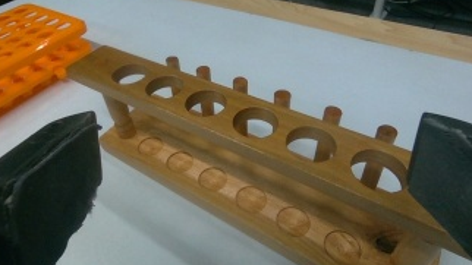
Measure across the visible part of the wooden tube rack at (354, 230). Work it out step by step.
Physical size ≈ 22.3 cm
Edges: (94, 52), (439, 249)
Apparent size = √((439 − 94)² + (249 − 52)²) = 397 px
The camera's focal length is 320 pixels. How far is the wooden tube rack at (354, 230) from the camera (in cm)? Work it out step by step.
Depth = focal length × physical size ÷ apparent size = 320 × 22.3 ÷ 397 = 18.0 cm
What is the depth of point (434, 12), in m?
1.665
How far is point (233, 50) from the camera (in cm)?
37.2
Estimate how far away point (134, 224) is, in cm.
21.7
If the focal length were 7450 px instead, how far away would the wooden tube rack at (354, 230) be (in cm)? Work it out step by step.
Depth = focal length × physical size ÷ apparent size = 7450 × 22.3 ÷ 397 = 418.5 cm
